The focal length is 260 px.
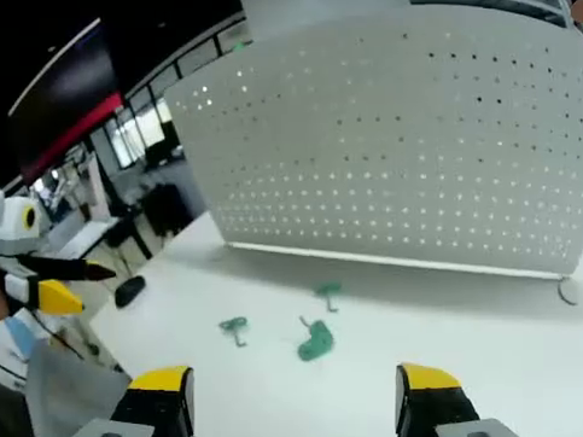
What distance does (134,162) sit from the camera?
4.412 m

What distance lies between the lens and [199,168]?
0.482 meters

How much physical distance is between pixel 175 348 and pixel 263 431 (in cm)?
21.1

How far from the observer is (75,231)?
10.412 feet

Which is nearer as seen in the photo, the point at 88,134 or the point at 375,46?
the point at 375,46

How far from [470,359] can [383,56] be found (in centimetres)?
36.6

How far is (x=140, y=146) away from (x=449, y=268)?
18.054 feet

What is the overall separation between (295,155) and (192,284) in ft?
1.076

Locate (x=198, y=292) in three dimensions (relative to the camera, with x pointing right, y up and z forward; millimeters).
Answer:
(-181, -140, 457)

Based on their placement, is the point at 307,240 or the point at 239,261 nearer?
the point at 307,240

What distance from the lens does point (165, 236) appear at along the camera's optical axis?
8.716 feet

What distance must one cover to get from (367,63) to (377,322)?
1.072ft

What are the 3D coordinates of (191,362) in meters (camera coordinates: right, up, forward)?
(-0.150, -0.209, 0.313)

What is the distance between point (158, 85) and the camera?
13.328 feet

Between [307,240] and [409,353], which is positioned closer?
[409,353]

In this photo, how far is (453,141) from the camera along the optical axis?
25.5 centimetres

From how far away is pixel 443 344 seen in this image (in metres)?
0.242

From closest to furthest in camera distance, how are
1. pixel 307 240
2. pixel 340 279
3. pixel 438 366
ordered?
pixel 438 366
pixel 340 279
pixel 307 240

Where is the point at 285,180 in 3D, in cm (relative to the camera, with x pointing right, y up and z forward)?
(-1.0, 6.1, 40.6)

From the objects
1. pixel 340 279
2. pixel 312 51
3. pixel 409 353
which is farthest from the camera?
pixel 340 279

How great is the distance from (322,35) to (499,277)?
0.421m

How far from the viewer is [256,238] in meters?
0.518

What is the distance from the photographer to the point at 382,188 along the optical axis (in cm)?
33.7
